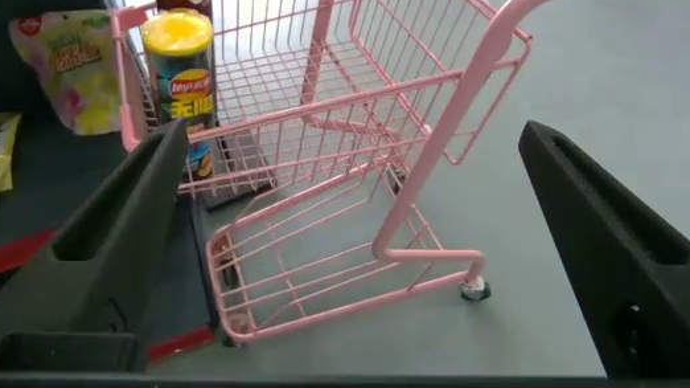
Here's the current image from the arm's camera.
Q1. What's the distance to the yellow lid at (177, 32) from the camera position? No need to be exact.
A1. 42 centimeters.

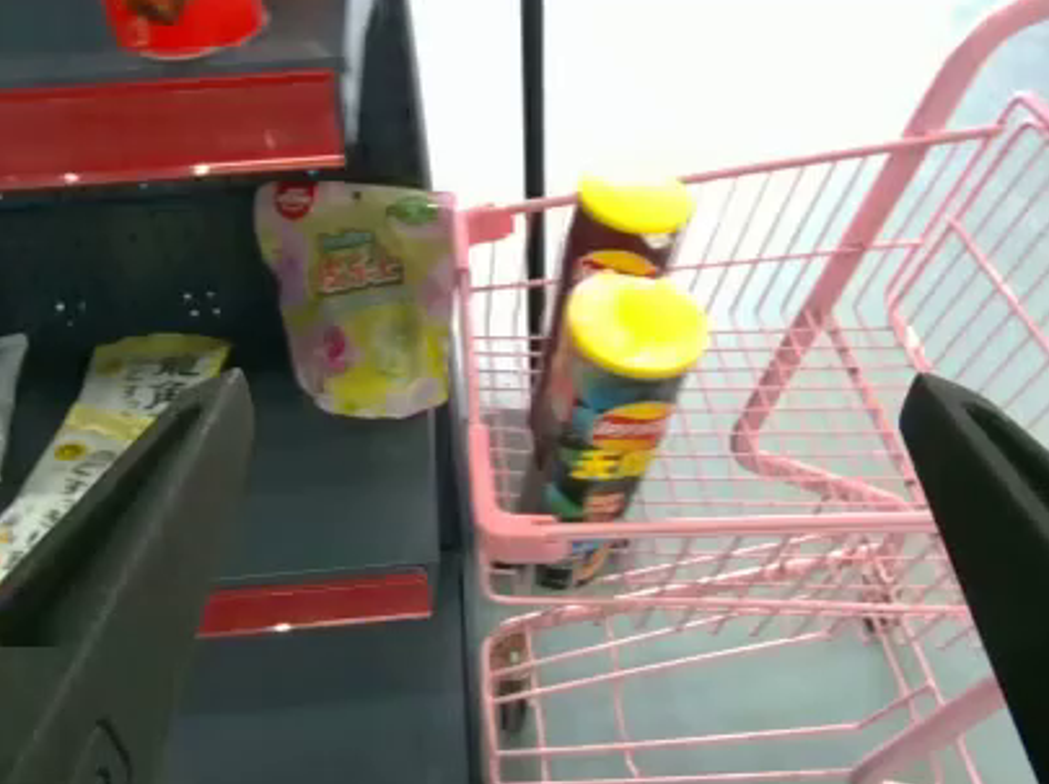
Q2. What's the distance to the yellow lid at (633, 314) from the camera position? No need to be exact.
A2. 41 centimeters.

